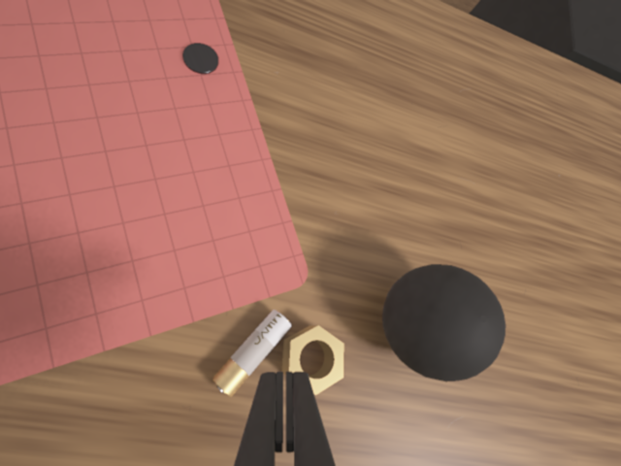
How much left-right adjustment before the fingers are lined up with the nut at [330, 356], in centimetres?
2.6 to the right

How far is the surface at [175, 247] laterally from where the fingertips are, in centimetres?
6.5 to the left

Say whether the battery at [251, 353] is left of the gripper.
Yes.

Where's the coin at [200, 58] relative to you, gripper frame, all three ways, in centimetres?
5.7 to the left, 10.1 up and 18.4 forward

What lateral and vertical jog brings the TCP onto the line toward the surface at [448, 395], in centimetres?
10.7 to the right and 9.8 down

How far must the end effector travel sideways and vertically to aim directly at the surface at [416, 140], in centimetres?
10.8 to the right and 4.1 up

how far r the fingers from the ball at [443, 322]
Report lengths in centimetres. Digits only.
9.2

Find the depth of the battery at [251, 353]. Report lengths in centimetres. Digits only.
18.9

